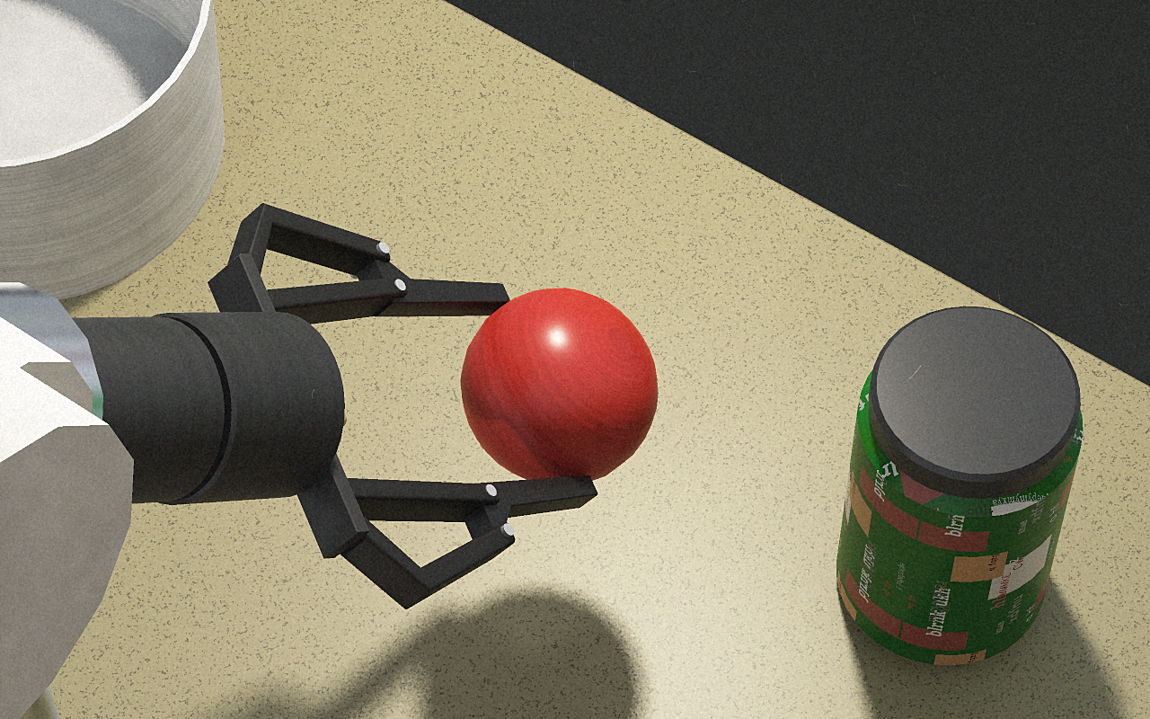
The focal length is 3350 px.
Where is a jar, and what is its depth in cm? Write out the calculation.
Pixel: (958, 484)
Endpoints: (850, 464), (1066, 507)
Size in pixels = sqrt((1066 - 850)^2 + (507 - 464)^2) = 220 px
True size: about 7.8 cm
Depth = focal length * true size / size in pixels = 3350 * 7.8 / 220 = 118.8 cm
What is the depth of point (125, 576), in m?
1.283
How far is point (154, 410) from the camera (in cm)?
100.9
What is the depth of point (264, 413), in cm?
104.3
